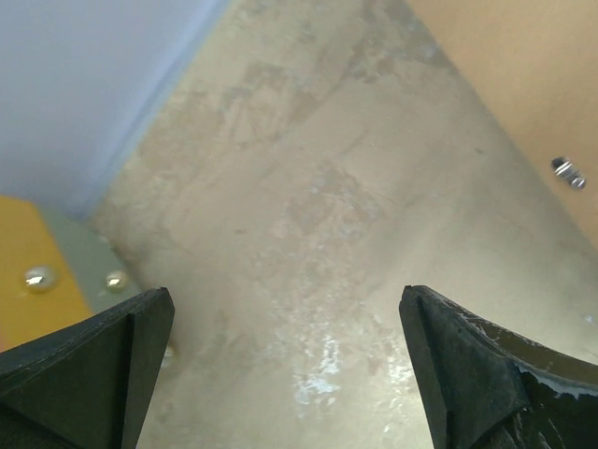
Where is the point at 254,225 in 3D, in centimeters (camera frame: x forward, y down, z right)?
(41.3, 0.1, -4.5)

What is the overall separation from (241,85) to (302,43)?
79 millimetres

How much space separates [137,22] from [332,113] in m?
0.235

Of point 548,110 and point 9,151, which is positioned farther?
point 9,151

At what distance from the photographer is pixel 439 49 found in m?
0.368

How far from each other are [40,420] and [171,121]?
17.22 inches

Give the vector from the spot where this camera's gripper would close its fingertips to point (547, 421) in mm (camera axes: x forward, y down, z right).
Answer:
(-85, 6, 44)

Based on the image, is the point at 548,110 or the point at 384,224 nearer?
the point at 548,110

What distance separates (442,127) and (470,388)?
30.4 centimetres

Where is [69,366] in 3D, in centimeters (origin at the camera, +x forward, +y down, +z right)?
(8.7, 3.1, -5.0)

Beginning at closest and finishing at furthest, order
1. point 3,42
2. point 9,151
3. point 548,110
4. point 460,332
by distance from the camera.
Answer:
1. point 460,332
2. point 548,110
3. point 3,42
4. point 9,151

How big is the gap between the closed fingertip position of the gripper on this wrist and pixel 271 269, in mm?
252

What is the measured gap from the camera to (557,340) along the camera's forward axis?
0.988 feet

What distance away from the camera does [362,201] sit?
0.374 m

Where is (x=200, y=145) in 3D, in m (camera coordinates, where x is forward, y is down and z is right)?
(0.452, -0.088, -0.110)

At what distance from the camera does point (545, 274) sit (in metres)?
0.310

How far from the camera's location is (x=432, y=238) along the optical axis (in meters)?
0.346

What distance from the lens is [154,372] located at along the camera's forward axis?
0.435ft

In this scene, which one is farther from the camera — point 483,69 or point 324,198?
point 324,198

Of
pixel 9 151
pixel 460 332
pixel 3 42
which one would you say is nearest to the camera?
pixel 460 332

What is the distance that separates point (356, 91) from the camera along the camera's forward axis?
1.285 ft

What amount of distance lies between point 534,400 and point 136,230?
18.23 inches

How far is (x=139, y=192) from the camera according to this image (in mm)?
476

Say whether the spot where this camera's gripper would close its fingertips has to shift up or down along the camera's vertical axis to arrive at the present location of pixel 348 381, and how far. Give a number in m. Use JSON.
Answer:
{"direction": "down", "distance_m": 0.113}

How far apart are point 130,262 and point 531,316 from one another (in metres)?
0.410

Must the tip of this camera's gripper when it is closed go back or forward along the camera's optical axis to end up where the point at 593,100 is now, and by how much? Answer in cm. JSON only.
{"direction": "forward", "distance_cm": 5.5}

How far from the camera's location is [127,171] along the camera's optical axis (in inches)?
19.17
